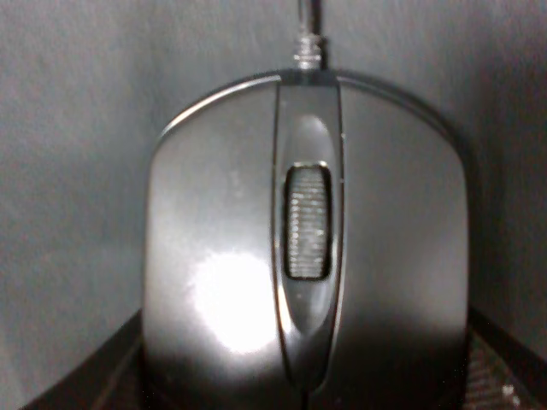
Prompt: the camera and the point at (x=70, y=205) more than 70 millimetres apart? Return a boolean.
Response: true

Prompt: The point at (x=191, y=48) — depth, in millimeters? Number only.
Response: 109

Prompt: I'm wondering how far the point at (x=191, y=48) is from the point at (x=70, y=205). [millimeters] Number only.
Response: 47

Prompt: Estimate how far from the lens the point at (x=161, y=287) is. [millimeters] Number only.
Response: 90

Prompt: Which is more close to camera, the point at (x=392, y=308) or the point at (x=106, y=202)?
Response: point at (x=392, y=308)

Prompt: What is the distance between the camera and the point at (x=38, y=67), in millimeters? Number only.
Response: 110

Prompt: From the viewpoint of this shot, is the point at (x=17, y=264) under 80 millimetres away? Return a boolean.
Response: false

